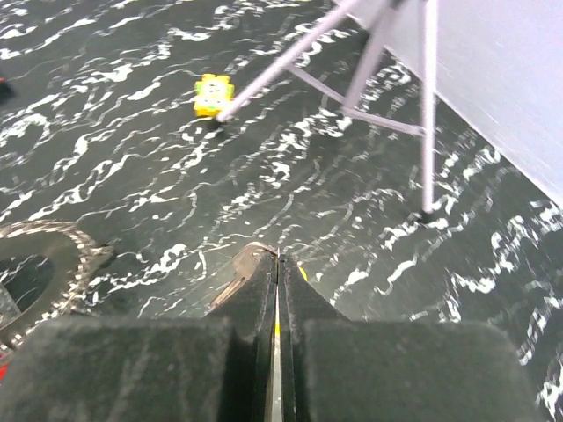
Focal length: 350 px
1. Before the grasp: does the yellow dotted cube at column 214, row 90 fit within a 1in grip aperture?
No
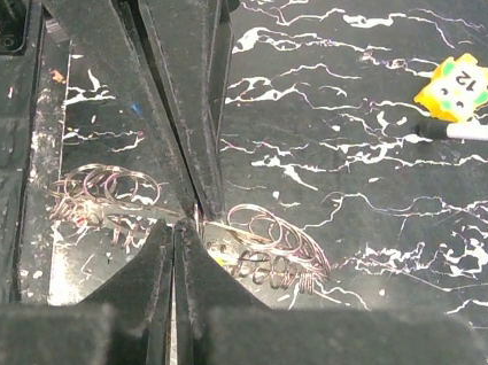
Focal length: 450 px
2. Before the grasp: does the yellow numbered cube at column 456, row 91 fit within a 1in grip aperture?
No
